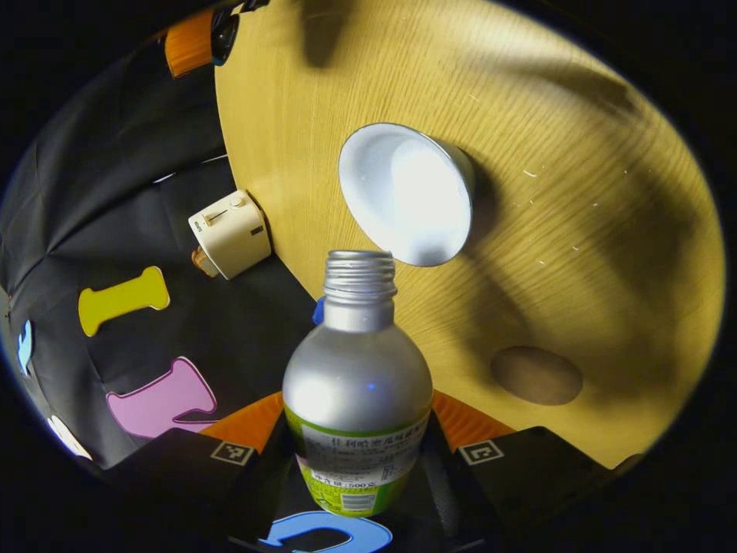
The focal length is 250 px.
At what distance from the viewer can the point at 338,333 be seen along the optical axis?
3.46 inches

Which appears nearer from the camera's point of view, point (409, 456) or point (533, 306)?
point (409, 456)

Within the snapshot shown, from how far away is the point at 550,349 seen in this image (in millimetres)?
146

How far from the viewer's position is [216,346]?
420 millimetres

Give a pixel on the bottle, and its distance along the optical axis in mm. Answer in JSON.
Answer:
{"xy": [357, 383], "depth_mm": 75}

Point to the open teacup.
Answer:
(405, 192)

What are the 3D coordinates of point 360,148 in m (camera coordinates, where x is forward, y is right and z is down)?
(0.116, -0.004, -0.077)

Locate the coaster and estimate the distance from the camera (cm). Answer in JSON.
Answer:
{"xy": [536, 374], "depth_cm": 15.6}

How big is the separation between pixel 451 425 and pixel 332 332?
7.1 centimetres

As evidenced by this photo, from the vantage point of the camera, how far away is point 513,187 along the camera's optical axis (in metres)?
0.106

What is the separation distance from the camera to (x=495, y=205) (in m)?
0.123

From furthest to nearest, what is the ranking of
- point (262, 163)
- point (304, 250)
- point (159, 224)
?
point (159, 224) → point (304, 250) → point (262, 163)

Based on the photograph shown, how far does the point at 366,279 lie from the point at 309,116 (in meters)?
0.200

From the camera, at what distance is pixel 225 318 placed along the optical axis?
0.463m

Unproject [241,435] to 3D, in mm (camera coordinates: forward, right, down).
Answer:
(70, -51, 73)

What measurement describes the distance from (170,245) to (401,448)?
728 mm

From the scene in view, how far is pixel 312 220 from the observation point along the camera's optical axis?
1.072ft

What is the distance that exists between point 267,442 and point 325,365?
0.151 ft

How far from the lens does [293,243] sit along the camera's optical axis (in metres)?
0.447

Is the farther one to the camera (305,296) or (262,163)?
(305,296)
